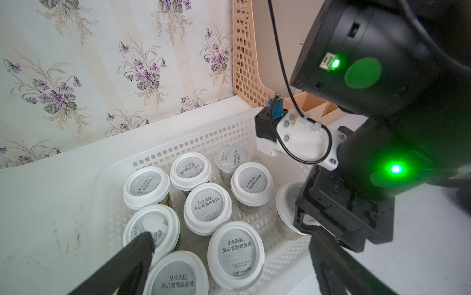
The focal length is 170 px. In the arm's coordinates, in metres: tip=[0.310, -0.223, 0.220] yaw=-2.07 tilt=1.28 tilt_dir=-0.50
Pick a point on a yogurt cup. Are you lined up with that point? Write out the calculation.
Yogurt cup: pixel (236, 252)
Going straight down, the gripper lands at: (232, 282)
Gap right in the picture ≈ 0.004 m
Gap up in the picture ≈ 0.027 m
Picture right, in the arm's axes = (cos(yaw), sin(yaw)) = (cos(-2.07), sin(-2.07)) = (-0.479, -0.878)
Picture up, in the arm's axes = (-sin(yaw), cos(yaw)) = (0.878, -0.479)
Move = gap right * picture right + gap up * picture up = 0.004 * (-0.479, -0.878) + 0.027 * (0.878, -0.479) = (0.022, -0.016) m
New position = tip + move = (0.310, -0.223) + (0.022, -0.016) = (0.332, -0.239) m
Length of the move = sqrt(0.022^2 + (-0.016)^2) = 0.027 m
Lined up (within 0.02 m)? 0.027 >= 0.02, so no
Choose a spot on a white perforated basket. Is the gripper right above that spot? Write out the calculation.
White perforated basket: pixel (105, 209)
Going straight down, the gripper lands at: (232, 282)
Gap right in the picture ≈ -0.172 m
Gap up in the picture ≈ 0.073 m
Picture right, in the arm's axes = (cos(yaw), sin(yaw)) = (cos(-2.07), sin(-2.07)) = (-0.479, -0.878)
Picture up, in the arm's axes = (-sin(yaw), cos(yaw)) = (0.878, -0.479)
Move = gap right * picture right + gap up * picture up = -0.172 * (-0.479, -0.878) + 0.073 * (0.878, -0.479) = (0.146, 0.116) m
New position = tip + move = (0.310, -0.223) + (0.146, 0.116) = (0.456, -0.107) m
Length of the move = sqrt(0.146^2 + 0.116^2) = 0.186 m
Lined up (within 0.02 m)? 0.186 >= 0.02, so no
